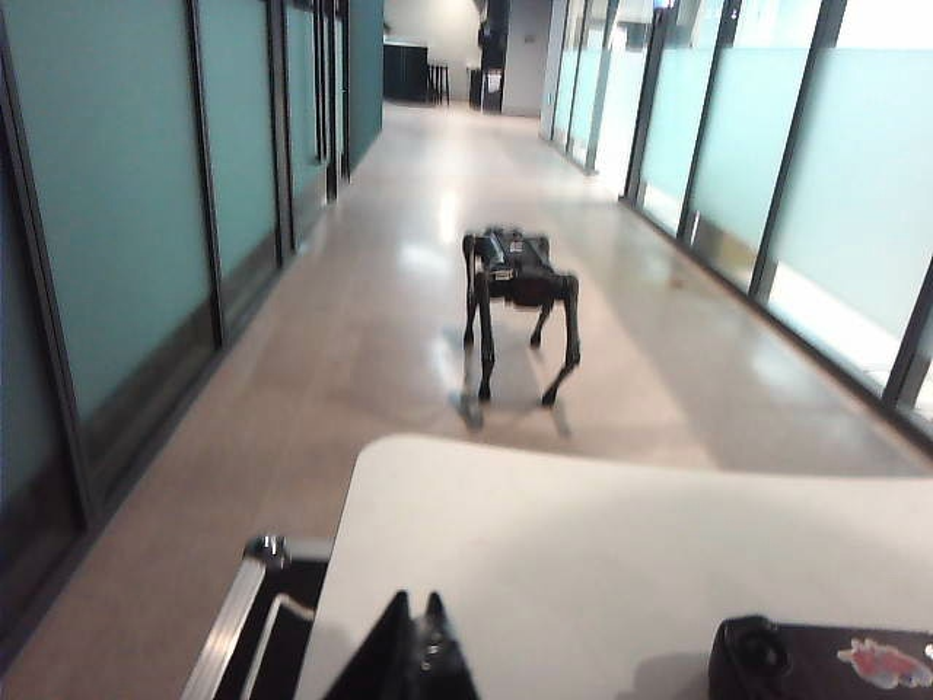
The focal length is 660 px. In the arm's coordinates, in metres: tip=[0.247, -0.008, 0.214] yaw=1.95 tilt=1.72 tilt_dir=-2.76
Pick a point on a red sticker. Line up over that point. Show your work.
Red sticker: pixel (879, 664)
Going straight down, the gripper lands: below the picture
Offset right in the picture: about 0.251 m
Offset up in the picture: about 0.223 m
Picture right, in the arm's axes = (cos(yaw), sin(yaw)) = (cos(1.95), sin(1.95)) = (-0.370, 0.929)
Picture up, in the arm's axes = (-sin(yaw), cos(yaw)) = (-0.929, -0.370)
Move = offset right * picture right + offset up * picture up = 0.251 * (-0.370, 0.929) + 0.223 * (-0.929, -0.370) = (-0.300, 0.151) m
Goal = tip + move = (0.247, -0.008) + (-0.300, 0.151) = (-0.053, 0.143) m
Distance to move = sqrt((-0.300)^2 + 0.151^2) = 0.336 m
Lined up before moving (within 0.02 m)? 0.336 >= 0.02, so no
